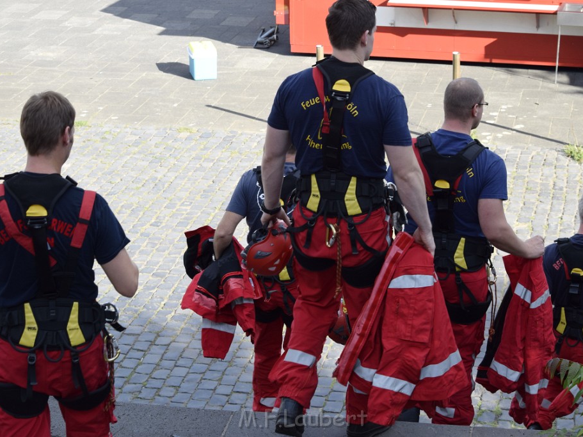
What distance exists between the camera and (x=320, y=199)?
13.7ft

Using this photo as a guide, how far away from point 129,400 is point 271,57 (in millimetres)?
10686

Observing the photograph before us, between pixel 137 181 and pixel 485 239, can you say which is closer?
pixel 485 239

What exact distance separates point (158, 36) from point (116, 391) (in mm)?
12378

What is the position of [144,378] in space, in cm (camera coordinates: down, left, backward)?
(123, 113, -643)

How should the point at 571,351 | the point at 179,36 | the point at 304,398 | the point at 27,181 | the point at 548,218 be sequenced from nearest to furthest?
1. the point at 27,181
2. the point at 304,398
3. the point at 571,351
4. the point at 548,218
5. the point at 179,36

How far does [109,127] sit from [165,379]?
656 cm

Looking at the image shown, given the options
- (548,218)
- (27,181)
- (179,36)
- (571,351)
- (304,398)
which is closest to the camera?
(27,181)

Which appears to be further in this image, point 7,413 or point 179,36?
point 179,36

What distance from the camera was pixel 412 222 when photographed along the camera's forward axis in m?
4.74

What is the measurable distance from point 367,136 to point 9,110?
1023cm

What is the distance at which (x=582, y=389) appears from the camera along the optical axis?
309cm

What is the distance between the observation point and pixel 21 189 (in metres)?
3.51

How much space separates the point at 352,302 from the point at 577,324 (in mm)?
1642

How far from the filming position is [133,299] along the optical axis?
765 cm

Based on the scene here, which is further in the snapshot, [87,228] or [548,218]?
[548,218]

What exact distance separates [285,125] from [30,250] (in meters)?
1.43

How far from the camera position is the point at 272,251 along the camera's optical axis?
15.1 ft

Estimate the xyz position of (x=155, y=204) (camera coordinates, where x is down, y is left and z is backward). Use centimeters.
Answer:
(-16, 156, -960)

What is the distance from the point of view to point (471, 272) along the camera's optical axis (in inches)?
186

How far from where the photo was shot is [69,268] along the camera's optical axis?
360 cm

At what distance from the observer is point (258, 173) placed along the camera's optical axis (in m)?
5.08

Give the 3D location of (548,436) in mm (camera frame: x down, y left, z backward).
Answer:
(1181, -1393, -4505)
